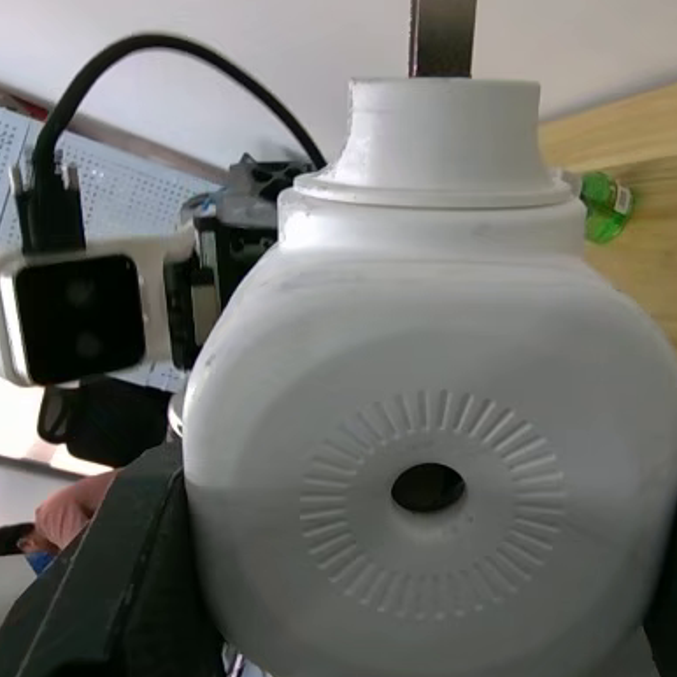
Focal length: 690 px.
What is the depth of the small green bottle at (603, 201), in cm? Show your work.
Actual size: about 4.7 cm
Edges: (592, 172), (617, 236)
Size in pixels = sqrt((617 - 592)^2 + (236 - 172)^2) = 69 px
Distance = focal length * actual size / size in pixels = 690 * 4.7 / 69 = 47.0 cm
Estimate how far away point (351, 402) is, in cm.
7.1
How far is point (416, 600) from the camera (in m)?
0.081
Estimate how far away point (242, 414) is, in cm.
7.2
